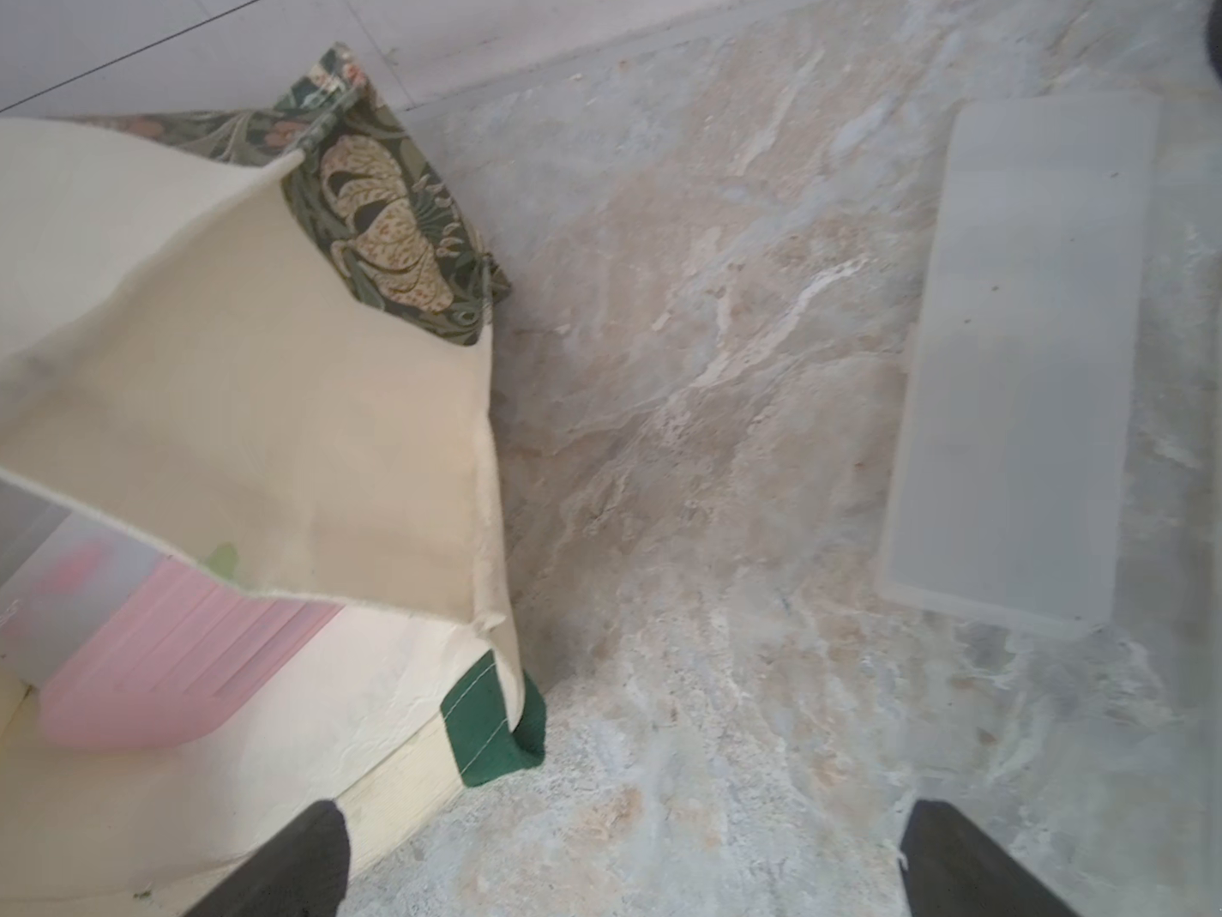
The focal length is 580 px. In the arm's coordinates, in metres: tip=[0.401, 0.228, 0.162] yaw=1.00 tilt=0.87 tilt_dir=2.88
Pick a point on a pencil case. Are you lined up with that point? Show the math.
Pencil case: at (183, 656)
Going straight down, the gripper lands at: (759, 764)
Gap right in the image ≈ -0.261 m
Gap up in the image ≈ 0.039 m
Image right, in the arm's axes = (cos(yaw), sin(yaw)) = (cos(1.00), sin(1.00)) = (0.540, 0.841)
Image up, in the arm's axes = (-sin(yaw), cos(yaw)) = (-0.841, 0.540)
Move = gap right · image right + gap up · image up = -0.261 · (0.540, 0.841) + 0.039 · (-0.841, 0.540) = (-0.174, -0.198) m
Goal = tip + move = (0.401, 0.228) + (-0.174, -0.198) = (0.227, 0.030) m
Distance to move = √((-0.174)² + (-0.198)²) = 0.264 m
Lined up (within 0.02 m)? 0.264 ≥ 0.02, so no
